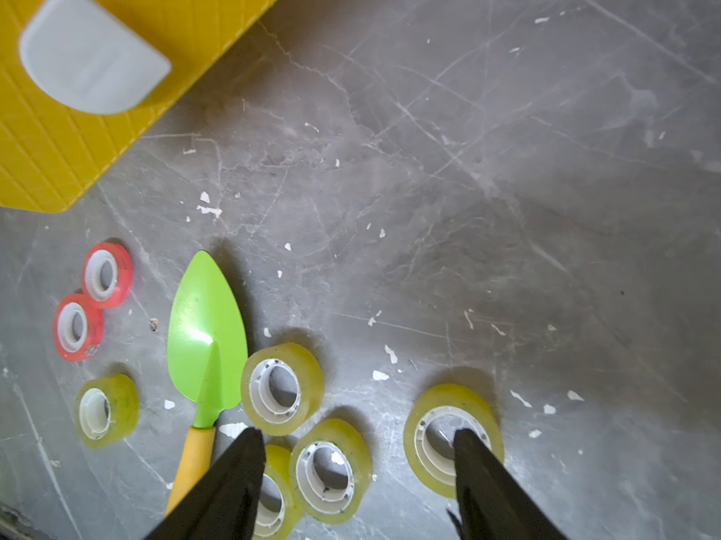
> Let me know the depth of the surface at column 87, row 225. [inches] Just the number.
10.6
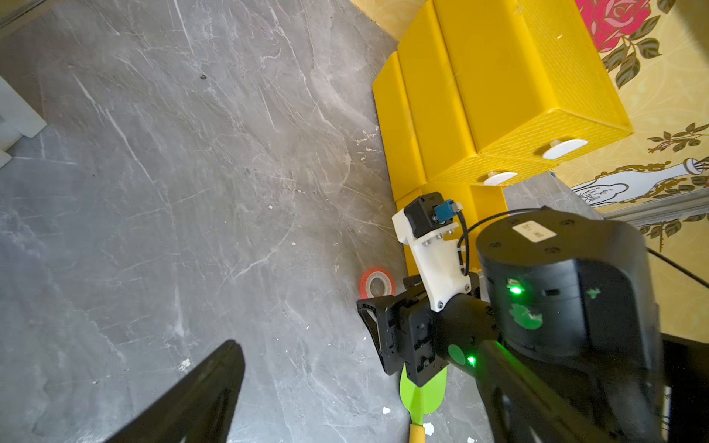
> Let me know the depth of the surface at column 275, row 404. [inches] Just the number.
9.7
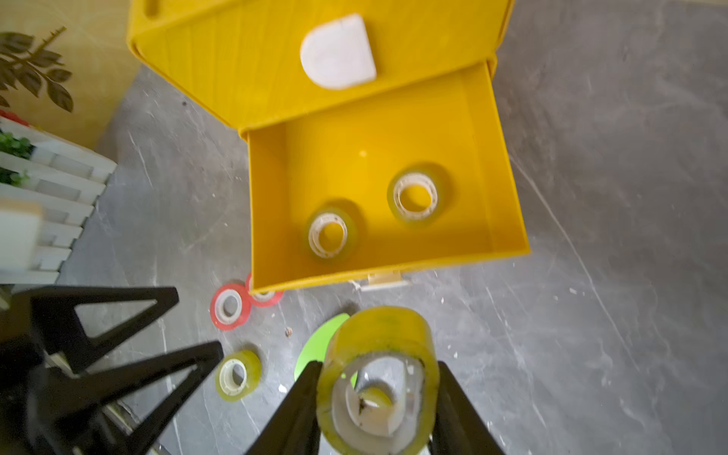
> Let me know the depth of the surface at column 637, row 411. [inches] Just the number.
8.9
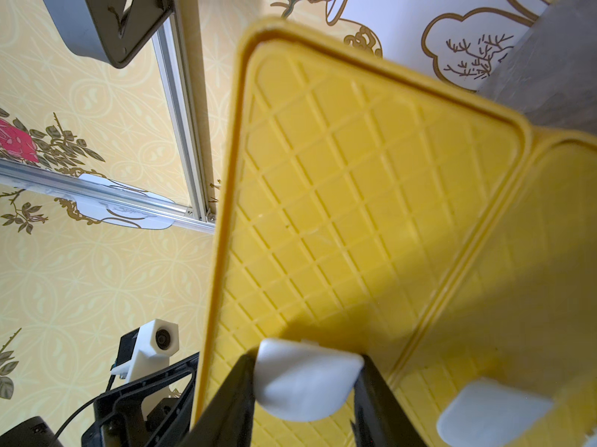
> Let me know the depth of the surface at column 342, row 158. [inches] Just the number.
2.5
